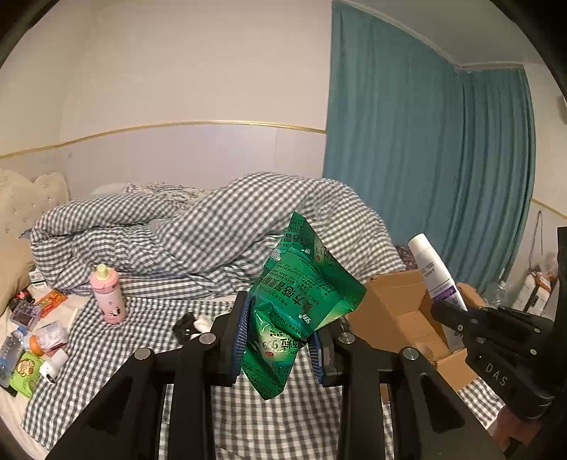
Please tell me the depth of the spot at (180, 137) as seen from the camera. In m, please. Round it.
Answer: 1.17 m
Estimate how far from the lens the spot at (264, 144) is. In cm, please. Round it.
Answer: 129 cm
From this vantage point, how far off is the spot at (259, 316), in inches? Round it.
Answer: 4 in
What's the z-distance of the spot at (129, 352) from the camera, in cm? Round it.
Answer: 37 cm
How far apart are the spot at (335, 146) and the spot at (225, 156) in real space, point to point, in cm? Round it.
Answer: 76 cm
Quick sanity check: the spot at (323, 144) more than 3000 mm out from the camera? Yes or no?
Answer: no
